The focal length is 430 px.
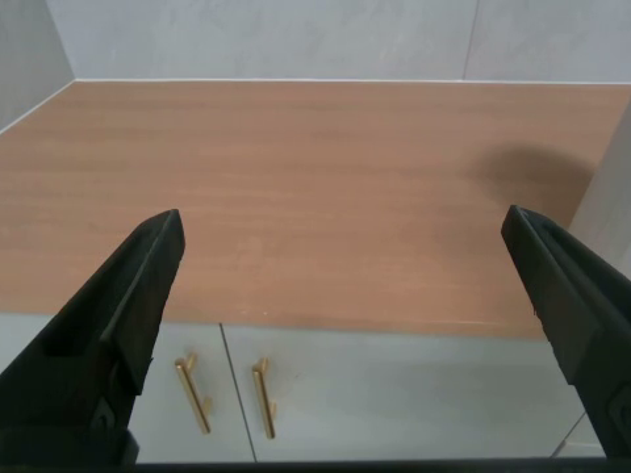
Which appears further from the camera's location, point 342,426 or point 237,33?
point 237,33

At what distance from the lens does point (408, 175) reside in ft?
1.903

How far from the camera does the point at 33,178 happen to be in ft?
1.898

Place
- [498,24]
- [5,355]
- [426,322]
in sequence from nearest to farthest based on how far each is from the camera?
[426,322]
[5,355]
[498,24]

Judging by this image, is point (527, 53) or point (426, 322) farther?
point (527, 53)

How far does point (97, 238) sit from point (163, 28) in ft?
1.770

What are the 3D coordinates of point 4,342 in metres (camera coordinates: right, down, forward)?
(-0.333, 0.113, 0.447)

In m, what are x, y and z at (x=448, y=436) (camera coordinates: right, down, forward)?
(0.181, 0.271, 0.568)

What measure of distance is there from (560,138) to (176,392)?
666 mm

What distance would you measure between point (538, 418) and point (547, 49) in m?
0.675

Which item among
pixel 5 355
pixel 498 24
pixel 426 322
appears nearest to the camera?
pixel 426 322

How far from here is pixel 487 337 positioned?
1.264 ft

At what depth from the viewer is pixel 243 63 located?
0.860 metres

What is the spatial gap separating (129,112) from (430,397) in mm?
677

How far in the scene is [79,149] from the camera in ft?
2.126

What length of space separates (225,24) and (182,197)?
453mm

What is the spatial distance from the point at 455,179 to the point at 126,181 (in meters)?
0.442

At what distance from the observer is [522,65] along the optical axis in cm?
83.1

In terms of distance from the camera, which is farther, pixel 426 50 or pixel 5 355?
pixel 426 50

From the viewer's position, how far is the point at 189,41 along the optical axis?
32.96 inches

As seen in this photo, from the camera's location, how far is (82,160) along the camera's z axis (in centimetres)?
61.8

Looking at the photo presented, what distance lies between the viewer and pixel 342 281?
0.419 meters

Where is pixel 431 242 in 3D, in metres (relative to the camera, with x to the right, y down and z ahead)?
(0.128, 0.006, 0.466)
